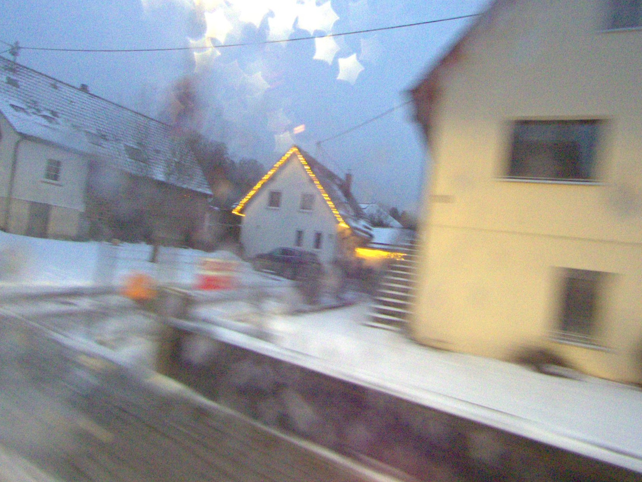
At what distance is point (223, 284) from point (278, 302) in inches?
103

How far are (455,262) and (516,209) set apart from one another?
1.46m

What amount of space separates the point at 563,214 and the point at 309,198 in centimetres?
2257

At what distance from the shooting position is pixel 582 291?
23.9 ft

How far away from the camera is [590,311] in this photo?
23.5ft

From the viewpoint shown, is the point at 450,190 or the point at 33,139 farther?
the point at 33,139

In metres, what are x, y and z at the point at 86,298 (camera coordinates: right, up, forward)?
(-4.28, -1.01, 7.18)

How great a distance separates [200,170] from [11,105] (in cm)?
2532

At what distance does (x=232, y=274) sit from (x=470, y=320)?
4.58m

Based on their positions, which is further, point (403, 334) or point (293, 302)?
point (293, 302)

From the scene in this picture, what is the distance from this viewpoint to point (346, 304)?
12.4 m

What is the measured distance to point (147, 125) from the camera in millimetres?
3718

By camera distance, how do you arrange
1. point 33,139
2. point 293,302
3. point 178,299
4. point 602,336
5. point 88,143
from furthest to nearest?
point 88,143
point 33,139
point 293,302
point 602,336
point 178,299

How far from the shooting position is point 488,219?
7739mm

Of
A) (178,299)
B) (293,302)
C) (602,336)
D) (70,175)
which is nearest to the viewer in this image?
(178,299)

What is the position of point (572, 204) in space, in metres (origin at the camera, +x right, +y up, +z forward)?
(4.55, 0.63, 7.23)

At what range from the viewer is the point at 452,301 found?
780 cm

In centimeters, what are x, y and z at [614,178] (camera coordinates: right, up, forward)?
(516, 106, 703)

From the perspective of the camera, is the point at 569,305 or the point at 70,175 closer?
the point at 569,305

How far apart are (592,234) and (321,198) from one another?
22.2 metres

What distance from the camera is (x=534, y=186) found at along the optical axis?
7503 mm

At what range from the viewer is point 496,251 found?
758 centimetres

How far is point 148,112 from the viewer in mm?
3659
